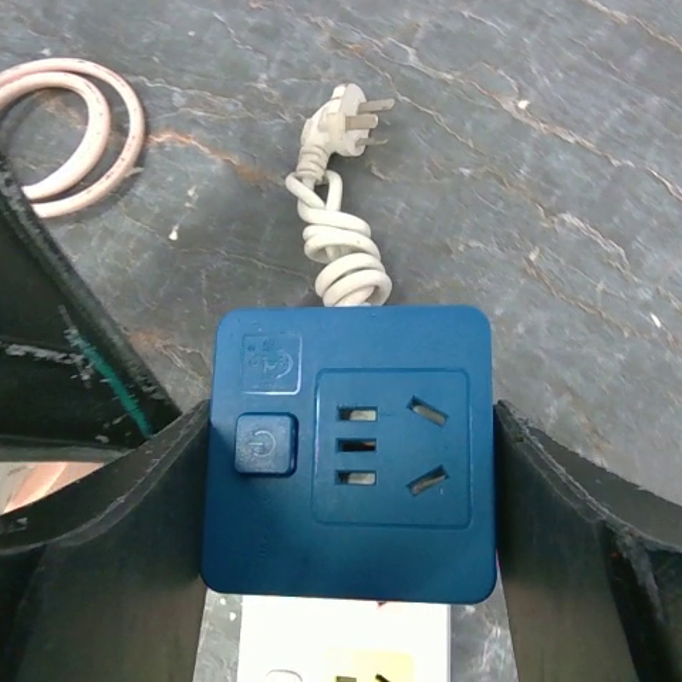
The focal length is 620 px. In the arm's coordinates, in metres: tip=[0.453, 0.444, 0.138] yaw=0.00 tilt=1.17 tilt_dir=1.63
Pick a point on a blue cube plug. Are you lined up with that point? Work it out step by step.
Blue cube plug: pixel (350, 472)
Where the gripper would land if lowered straight down: (355, 411)
Gap right in the image ≈ 0.002 m
Gap up in the image ≈ -0.016 m
Image right, in the arm's axes = (cos(yaw), sin(yaw)) = (cos(0.00), sin(0.00)) = (1.000, 0.000)
Image up, in the arm's axes = (-sin(yaw), cos(yaw)) = (0.000, 1.000)
Move = gap right · image right + gap up · image up = 0.002 · (1.000, 0.000) + (-0.016) · (0.000, 1.000) = (0.002, -0.016) m
Target = tip + move = (0.453, 0.444) + (0.002, -0.016) = (0.455, 0.428) m
Distance to move = √(0.002² + (-0.016)²) = 0.016 m
Lined up (within 0.02 m)? 0.016 < 0.02, so yes
